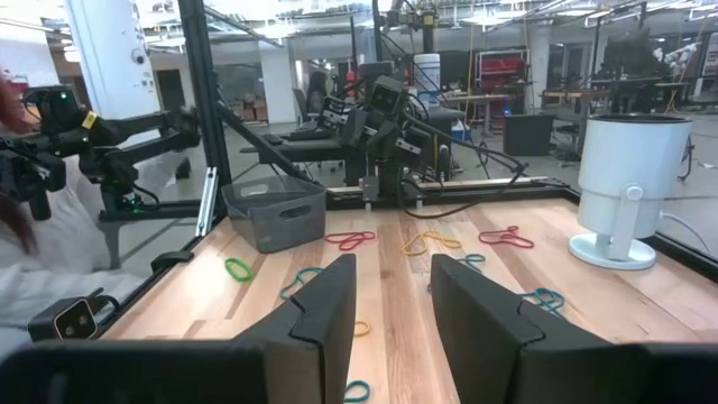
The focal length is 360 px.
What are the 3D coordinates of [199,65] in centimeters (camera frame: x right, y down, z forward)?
(-31.1, -26.7, 69.5)

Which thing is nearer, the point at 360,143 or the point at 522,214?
the point at 360,143

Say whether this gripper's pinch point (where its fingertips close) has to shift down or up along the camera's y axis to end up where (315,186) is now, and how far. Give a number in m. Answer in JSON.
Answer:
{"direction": "up", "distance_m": 0.051}

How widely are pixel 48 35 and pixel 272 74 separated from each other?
2.192 m

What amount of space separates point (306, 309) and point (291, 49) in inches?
176.74

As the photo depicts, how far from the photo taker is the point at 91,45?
3.108 m

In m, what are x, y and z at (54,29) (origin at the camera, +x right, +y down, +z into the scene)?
(-3.046, -1.733, 3.575)

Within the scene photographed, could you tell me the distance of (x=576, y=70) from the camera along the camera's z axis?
155.69 inches

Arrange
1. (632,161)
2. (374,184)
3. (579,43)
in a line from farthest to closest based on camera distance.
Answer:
(579,43) > (374,184) > (632,161)

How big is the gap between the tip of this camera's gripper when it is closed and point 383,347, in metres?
0.283

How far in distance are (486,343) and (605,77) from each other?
15.784ft

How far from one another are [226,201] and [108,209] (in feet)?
0.978

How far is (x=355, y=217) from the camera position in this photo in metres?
0.729

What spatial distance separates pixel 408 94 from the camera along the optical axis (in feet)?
1.946

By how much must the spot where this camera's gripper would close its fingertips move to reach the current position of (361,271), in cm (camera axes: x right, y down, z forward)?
(-0.9, 7.7, 41.0)

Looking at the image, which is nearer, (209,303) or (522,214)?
(209,303)

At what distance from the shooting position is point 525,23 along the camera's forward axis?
400.5 cm

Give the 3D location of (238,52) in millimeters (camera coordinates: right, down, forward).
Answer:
(-1392, -1728, 4110)

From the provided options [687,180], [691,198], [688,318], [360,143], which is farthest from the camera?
[687,180]

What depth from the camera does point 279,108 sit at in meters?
4.353

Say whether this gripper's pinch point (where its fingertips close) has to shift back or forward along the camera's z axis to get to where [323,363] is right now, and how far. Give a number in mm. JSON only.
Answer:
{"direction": "back", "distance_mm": 50}

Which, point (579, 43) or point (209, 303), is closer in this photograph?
point (209, 303)

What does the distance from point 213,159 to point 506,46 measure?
14.010 ft

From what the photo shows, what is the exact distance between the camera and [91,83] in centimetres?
316.9

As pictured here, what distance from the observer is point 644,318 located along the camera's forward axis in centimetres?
38.0

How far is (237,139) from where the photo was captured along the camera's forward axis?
2.628ft
